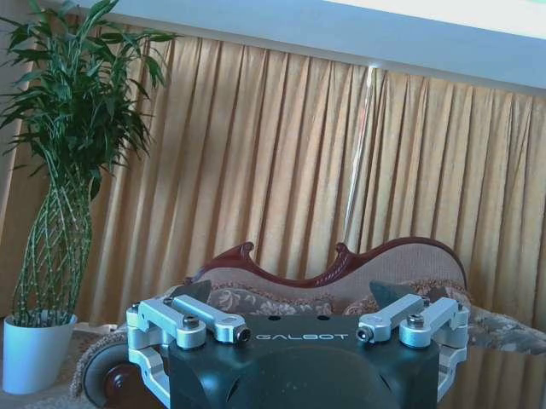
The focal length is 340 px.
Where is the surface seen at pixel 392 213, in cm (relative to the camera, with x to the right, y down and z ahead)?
(92.8, 3.4, 265.3)

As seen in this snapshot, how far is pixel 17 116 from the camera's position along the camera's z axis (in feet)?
5.566

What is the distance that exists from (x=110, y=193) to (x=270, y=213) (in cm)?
120.9

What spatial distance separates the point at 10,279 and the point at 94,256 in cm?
62.1

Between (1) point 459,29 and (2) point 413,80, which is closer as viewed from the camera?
(1) point 459,29

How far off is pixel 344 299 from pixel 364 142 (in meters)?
1.274

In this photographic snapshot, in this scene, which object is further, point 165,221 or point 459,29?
point 165,221

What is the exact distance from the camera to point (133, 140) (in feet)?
6.604

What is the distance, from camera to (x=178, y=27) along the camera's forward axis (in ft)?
8.027

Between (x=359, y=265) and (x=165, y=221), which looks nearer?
(x=359, y=265)

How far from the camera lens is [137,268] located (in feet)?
8.148

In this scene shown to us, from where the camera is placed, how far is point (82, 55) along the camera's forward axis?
195.7 cm

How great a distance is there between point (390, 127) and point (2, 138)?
2844 millimetres

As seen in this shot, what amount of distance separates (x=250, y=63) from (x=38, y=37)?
4.513 feet

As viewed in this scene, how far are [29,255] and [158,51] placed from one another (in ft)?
5.590

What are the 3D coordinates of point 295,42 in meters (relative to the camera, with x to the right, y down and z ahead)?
(0.144, -1.151, 2.299)

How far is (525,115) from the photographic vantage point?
8.921 feet

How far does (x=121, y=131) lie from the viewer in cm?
187.6

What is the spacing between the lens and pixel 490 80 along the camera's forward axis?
2542 mm

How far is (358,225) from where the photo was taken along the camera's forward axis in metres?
2.590

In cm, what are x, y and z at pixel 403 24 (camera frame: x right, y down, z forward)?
(73.1, -105.5, 189.7)

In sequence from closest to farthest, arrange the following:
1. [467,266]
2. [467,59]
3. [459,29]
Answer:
[459,29], [467,59], [467,266]

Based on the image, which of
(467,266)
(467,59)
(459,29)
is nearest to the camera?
(459,29)
